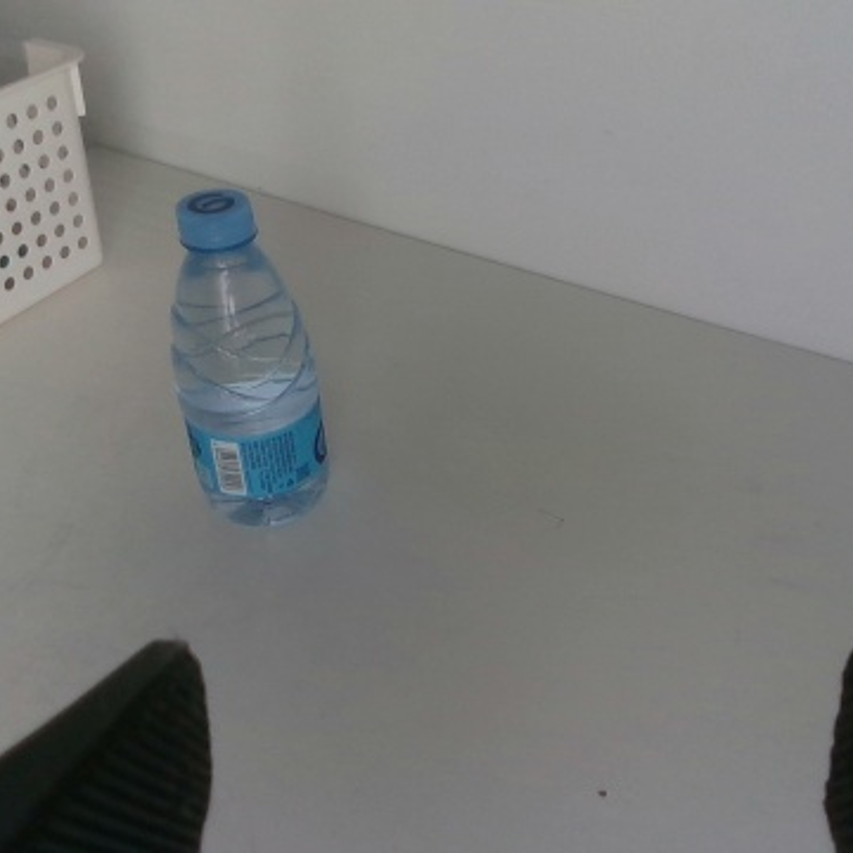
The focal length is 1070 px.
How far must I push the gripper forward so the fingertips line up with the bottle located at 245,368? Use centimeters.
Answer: 36.0 cm
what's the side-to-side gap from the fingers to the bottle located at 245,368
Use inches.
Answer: Left 4.2 in
